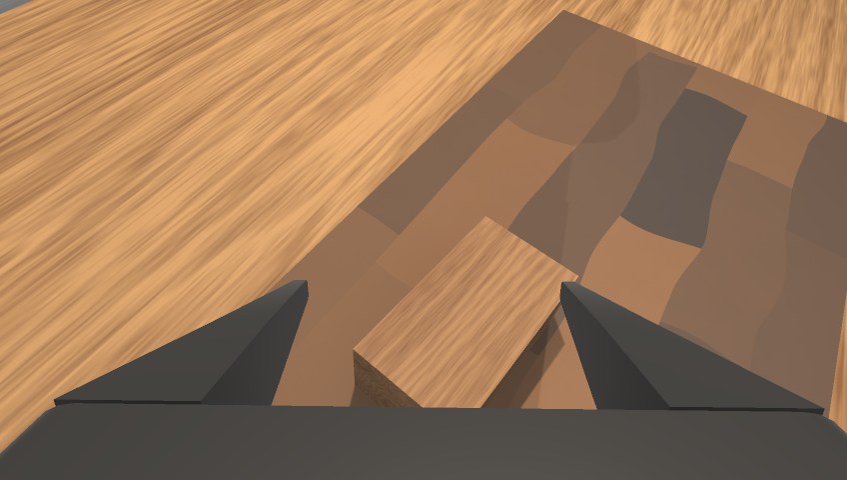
**To line the hand up with the block, how far left or right, and how far up or down? (in centimeters) No need to be exact.**
The end effector points straight at the block after shifting 1 cm to the right and 3 cm down.

**To line the hand up with pixel (381, 13), how far left or right, and how far up or down? (in centimeters) No need to be exact.**
The end effector points straight at pixel (381, 13) after shifting 4 cm to the left and 9 cm up.

**To line the hand up with pixel (381, 154), how far left or right, and how far up or down? (in centimeters) No need to be exact.**
The end effector points straight at pixel (381, 154) after shifting 3 cm to the left and 1 cm up.

